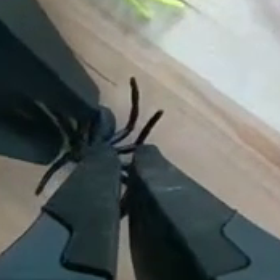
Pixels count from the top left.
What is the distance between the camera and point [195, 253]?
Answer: Depth: 6.8 cm.
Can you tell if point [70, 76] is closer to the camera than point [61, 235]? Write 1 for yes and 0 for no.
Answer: 0
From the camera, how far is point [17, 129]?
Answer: About 11.0 cm.
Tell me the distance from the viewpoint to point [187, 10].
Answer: Its depth is about 11.0 cm.
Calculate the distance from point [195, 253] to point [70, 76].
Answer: Around 5.2 cm, point to point.
